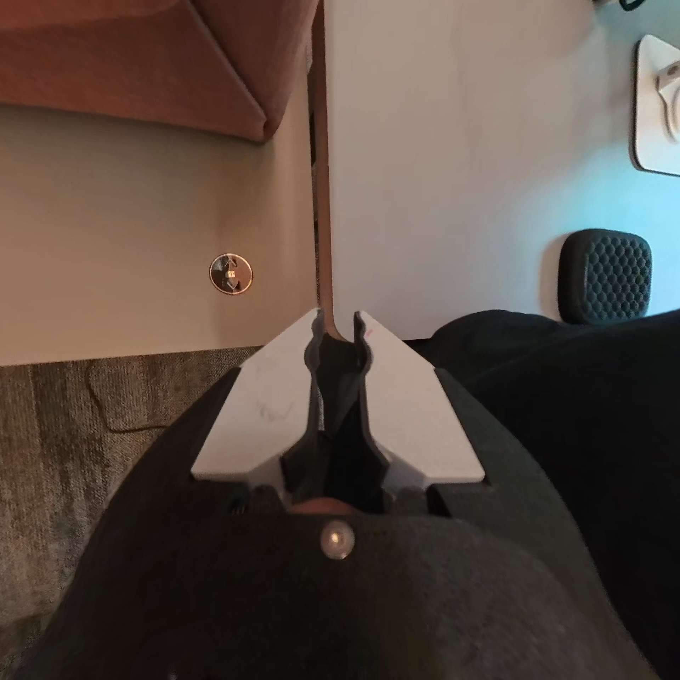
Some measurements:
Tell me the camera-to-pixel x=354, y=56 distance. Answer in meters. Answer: Roughly 0.232 metres
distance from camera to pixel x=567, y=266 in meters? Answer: Roughly 0.347 metres
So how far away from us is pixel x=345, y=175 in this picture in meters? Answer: Roughly 0.238 metres
